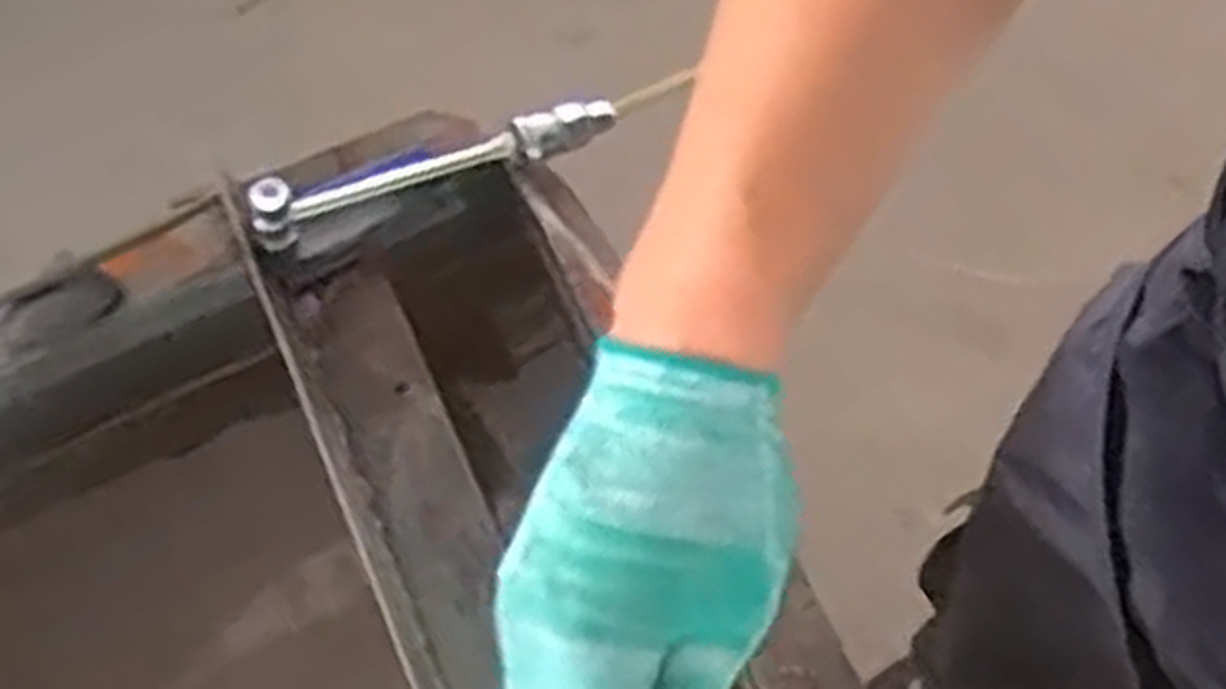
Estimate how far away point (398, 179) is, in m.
0.62
